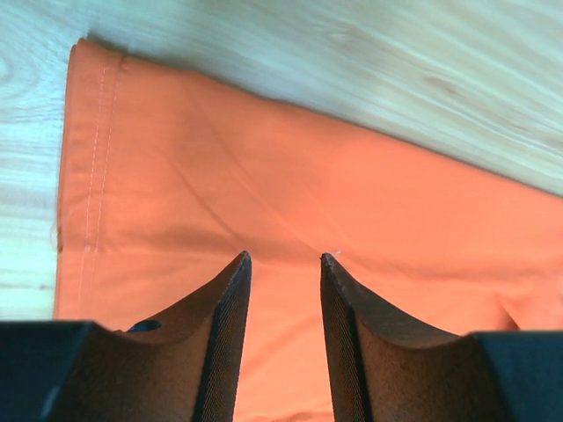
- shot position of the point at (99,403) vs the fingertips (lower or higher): Lower
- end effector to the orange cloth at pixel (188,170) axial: 6.7 cm
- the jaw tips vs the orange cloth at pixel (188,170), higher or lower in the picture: Lower
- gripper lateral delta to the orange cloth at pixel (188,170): Left by 5.7 cm
